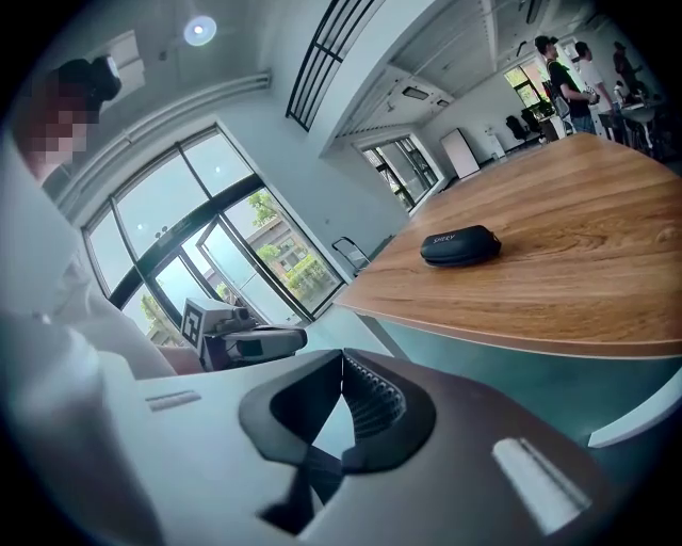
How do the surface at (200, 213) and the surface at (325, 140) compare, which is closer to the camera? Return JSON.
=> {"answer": "surface at (200, 213)"}
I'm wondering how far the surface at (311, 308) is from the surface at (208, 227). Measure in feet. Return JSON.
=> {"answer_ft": 7.3}
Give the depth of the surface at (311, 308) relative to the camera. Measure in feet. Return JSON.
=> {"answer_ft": 9.2}
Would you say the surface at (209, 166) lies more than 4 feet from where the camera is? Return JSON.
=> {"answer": true}
